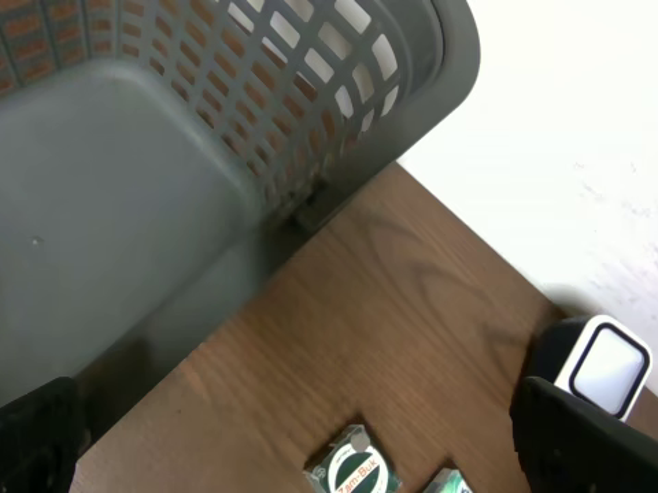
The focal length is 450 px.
Can you tell how far the spot at [361, 262] is from the camera?
A. 796 mm
B. 491 mm
B.
The spot at [610, 92] is how far from the camera?
A. 565 mm
B. 384 mm
B.
Has the spot at [377, 25] got more than 400 mm of space between it and the camera?
A. No
B. Yes
A.
The spot at [331, 248] closer than the spot at [25, 436]?
A. No
B. Yes
A.
How far away from the viewer does the spot at [503, 217] sit?
A. 1071 mm
B. 536 mm
B.
